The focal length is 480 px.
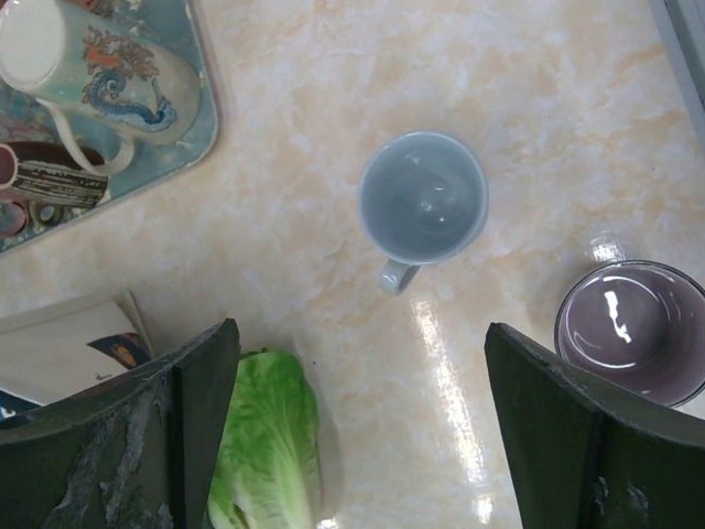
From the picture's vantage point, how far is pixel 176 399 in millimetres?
102

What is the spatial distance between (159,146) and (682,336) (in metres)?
0.486

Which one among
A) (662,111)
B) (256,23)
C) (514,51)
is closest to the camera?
(662,111)

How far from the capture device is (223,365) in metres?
0.132

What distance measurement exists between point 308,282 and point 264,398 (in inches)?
4.35

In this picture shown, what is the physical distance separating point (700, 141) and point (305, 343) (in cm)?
35.3

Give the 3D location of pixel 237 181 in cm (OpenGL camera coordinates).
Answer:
(-11.1, 8.0, -46.6)

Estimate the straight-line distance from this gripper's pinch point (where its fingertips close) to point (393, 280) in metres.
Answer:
0.176

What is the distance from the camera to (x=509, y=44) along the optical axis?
374mm

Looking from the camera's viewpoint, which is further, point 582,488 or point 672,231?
point 672,231

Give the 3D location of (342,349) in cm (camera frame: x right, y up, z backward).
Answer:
(-0.9, -7.7, -42.9)

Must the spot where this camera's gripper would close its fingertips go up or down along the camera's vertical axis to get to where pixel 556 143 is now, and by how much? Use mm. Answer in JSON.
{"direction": "up", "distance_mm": 115}

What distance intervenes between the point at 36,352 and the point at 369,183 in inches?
10.34

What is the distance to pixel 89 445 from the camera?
0.071 metres

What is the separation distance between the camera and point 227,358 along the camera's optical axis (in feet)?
0.450

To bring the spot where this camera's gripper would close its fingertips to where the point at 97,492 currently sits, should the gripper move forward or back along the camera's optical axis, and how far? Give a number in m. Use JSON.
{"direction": "back", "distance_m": 0.076}

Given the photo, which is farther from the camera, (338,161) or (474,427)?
(338,161)

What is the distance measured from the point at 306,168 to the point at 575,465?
0.386 metres

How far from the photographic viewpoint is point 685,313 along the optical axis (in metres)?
0.285

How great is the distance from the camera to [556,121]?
1.188ft

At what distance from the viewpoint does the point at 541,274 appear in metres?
0.367

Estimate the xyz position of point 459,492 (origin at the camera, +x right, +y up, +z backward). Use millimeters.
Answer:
(90, -190, -391)

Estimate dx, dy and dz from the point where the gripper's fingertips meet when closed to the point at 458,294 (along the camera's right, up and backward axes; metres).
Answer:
(0.085, -0.004, -0.242)

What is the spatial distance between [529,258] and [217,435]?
302 mm

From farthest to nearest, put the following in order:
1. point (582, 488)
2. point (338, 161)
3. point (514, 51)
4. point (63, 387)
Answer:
point (338, 161), point (514, 51), point (63, 387), point (582, 488)

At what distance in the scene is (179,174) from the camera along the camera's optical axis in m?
0.491

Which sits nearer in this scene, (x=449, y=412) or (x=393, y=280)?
(x=393, y=280)
